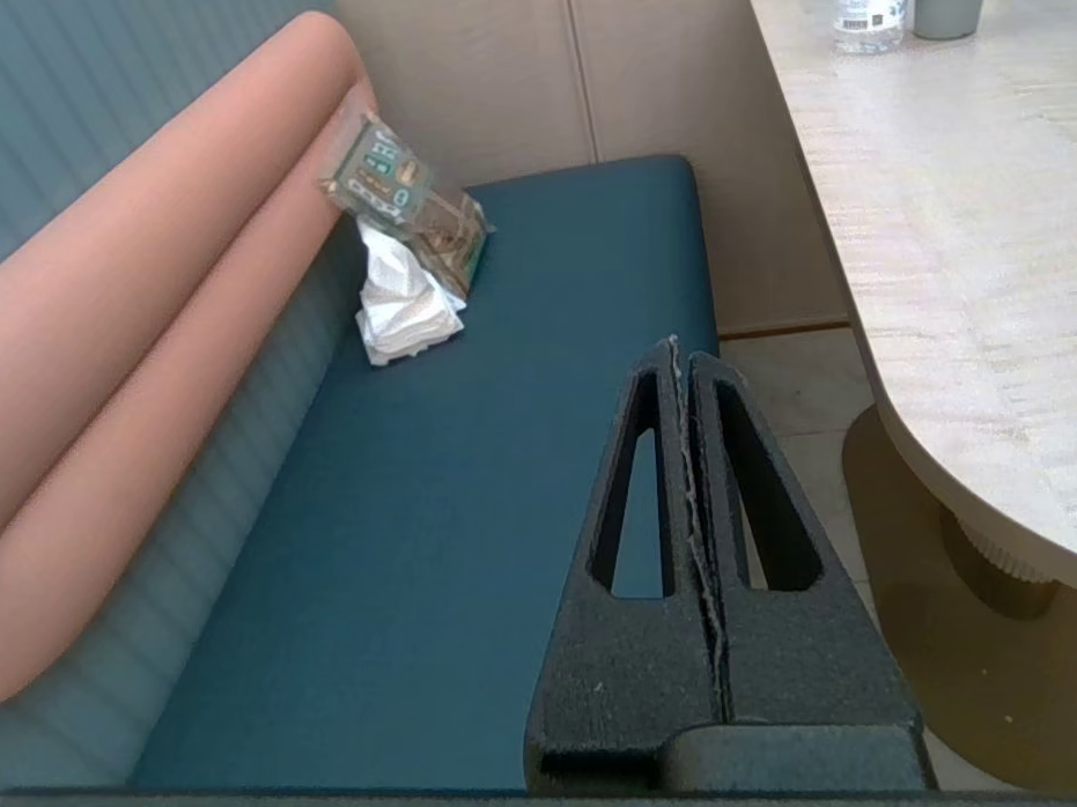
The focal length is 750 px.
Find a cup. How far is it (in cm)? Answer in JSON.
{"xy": [958, 10], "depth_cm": 77.3}
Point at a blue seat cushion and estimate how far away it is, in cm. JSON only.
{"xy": [356, 681], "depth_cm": 69.7}
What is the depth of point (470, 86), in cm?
147.7
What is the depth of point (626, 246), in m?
1.244
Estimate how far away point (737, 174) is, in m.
1.590
